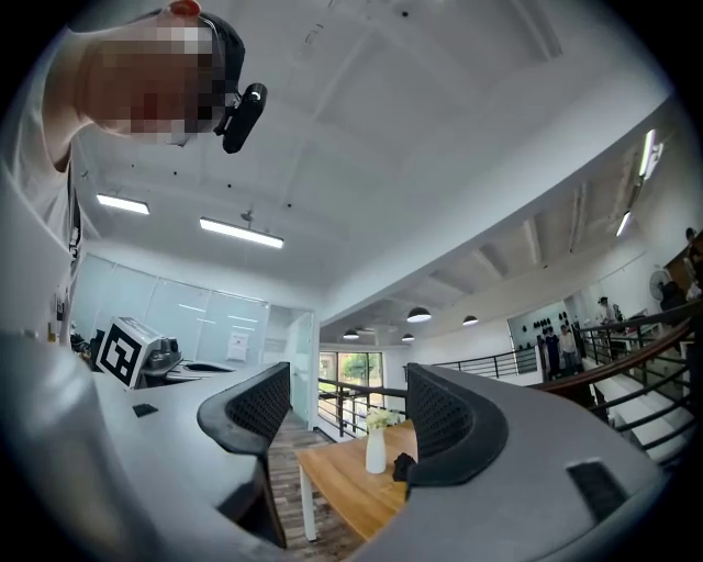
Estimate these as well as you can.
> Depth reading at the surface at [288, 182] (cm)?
About 229 cm
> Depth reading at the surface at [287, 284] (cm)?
About 339 cm
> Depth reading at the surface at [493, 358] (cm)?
About 477 cm
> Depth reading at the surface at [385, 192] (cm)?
About 248 cm
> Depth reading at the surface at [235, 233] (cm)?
About 200 cm
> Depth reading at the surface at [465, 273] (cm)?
About 472 cm
